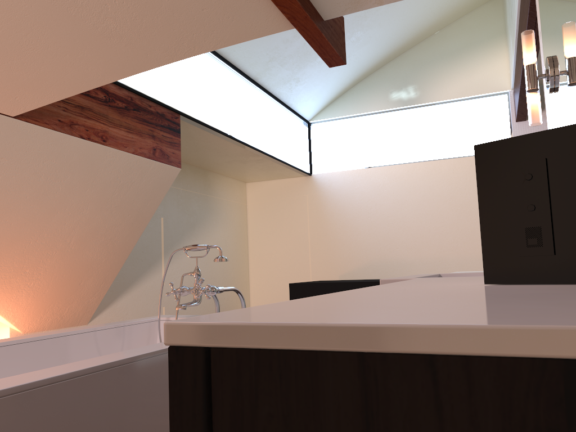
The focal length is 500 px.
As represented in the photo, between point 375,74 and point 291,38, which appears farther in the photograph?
point 375,74

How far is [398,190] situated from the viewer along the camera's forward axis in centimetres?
507

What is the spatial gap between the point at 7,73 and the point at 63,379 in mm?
1324

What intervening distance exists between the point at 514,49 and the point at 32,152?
3.51 m

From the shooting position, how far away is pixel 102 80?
218 centimetres

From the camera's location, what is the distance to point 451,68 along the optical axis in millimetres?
4993

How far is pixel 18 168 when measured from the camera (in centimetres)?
226

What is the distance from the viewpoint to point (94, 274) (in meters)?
3.15

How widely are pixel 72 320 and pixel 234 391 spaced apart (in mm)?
3368

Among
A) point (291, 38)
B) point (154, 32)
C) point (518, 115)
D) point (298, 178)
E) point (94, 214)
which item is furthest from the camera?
point (298, 178)

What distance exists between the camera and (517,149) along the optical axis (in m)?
0.54

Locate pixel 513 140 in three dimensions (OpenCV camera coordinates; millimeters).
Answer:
(247, -104, 545)

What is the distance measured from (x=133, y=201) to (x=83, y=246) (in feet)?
1.27

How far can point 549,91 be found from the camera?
1695 millimetres

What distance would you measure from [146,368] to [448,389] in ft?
4.42

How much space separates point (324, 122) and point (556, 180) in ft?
16.8

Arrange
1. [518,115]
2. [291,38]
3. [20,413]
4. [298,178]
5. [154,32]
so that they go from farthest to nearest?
[298,178]
[518,115]
[291,38]
[154,32]
[20,413]

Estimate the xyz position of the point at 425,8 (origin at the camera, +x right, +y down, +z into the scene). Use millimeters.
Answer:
(1268, -2101, 4597)

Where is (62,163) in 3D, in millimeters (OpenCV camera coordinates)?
(-1101, -354, 2430)

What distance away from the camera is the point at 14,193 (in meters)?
2.31

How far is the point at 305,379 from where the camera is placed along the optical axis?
0.22m

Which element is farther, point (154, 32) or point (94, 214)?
point (94, 214)

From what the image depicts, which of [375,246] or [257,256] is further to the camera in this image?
[257,256]
